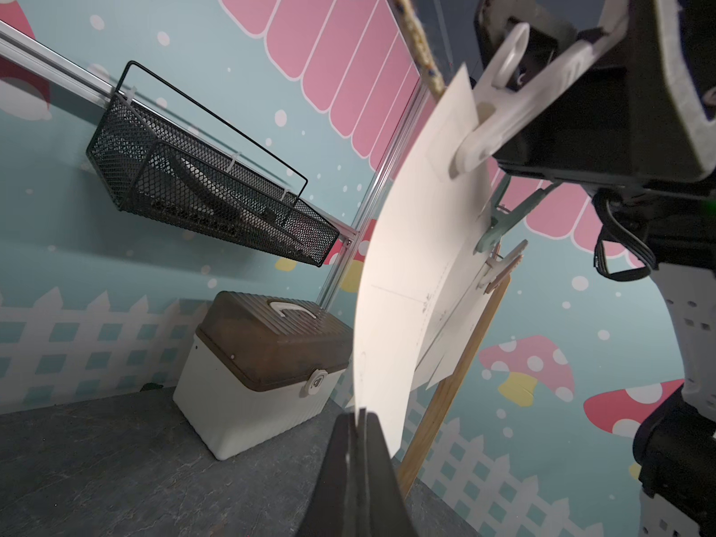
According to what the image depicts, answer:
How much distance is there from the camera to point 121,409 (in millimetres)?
487

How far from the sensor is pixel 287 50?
1.851 ft

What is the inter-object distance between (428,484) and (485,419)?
0.216 m

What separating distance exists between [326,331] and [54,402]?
45.5 cm

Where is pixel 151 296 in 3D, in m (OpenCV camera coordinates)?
(-0.375, 0.048, 0.538)

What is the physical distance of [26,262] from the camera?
1.264ft

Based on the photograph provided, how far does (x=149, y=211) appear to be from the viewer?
320 mm

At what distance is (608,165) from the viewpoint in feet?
0.467

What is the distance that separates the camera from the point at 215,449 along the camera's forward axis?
49.2cm

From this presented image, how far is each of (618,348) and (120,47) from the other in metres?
0.985

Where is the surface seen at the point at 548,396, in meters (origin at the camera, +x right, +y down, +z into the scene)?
(0.423, 0.265, 0.678)

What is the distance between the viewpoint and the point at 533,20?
0.122 meters

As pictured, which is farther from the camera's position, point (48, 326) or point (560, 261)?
point (560, 261)

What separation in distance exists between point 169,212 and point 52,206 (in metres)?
0.196

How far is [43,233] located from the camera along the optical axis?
389 mm

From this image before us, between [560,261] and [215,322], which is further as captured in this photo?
[560,261]

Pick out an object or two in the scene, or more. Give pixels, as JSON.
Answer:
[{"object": "white clothespin", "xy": [483, 126]}]

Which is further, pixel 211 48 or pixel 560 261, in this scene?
pixel 560 261
